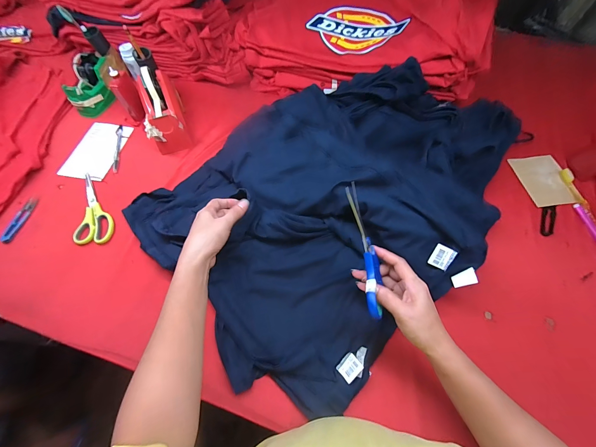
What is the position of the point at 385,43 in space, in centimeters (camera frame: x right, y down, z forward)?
(20.0, -41.0, 59.1)

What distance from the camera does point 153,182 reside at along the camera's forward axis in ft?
1.90

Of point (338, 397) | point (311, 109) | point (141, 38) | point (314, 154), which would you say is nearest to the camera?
point (338, 397)

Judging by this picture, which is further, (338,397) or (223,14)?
(223,14)

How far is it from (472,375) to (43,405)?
1.57 metres

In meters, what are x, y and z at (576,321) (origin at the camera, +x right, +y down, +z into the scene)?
(0.461, 0.163, 0.430)

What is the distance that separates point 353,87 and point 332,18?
220 millimetres

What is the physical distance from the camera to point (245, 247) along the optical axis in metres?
0.44

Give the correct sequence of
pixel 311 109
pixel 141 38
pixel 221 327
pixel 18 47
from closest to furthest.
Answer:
1. pixel 221 327
2. pixel 311 109
3. pixel 141 38
4. pixel 18 47

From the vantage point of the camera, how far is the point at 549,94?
0.67 meters

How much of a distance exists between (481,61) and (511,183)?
0.858 ft

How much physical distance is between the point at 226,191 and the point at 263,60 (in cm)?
36.7

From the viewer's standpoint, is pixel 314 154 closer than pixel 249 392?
No

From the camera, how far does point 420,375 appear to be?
39.7 cm

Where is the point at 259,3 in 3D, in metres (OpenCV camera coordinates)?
(-0.099, -0.558, 0.659)

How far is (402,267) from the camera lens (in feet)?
1.12

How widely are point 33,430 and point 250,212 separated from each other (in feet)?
4.70

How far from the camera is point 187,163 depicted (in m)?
0.59

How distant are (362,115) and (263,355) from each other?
1.634 feet

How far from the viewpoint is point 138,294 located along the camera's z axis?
46.4 centimetres

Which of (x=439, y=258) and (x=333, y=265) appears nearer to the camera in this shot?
(x=439, y=258)

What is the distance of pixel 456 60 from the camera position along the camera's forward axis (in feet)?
1.71

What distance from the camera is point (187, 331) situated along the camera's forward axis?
0.31m
